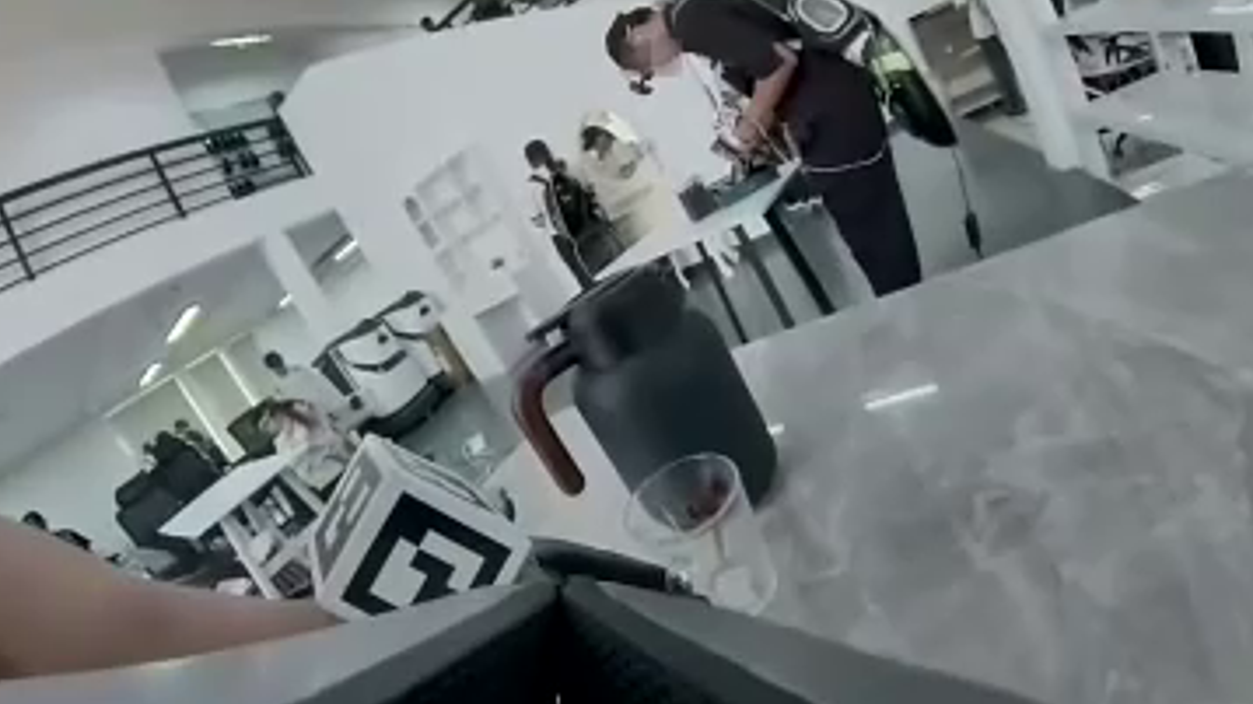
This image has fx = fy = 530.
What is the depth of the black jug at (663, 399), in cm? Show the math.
Physical size ≈ 16.4 cm
Edges: (541, 461), (732, 365)
Apparent size = √((732 − 541)² + (461 − 365)²) = 214 px
Distance = focal length × physical size ÷ apparent size = 530 × 16.4 ÷ 214 = 40.6 cm
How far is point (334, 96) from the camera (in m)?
4.710
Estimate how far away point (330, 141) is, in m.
4.957
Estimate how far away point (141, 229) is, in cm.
392.5
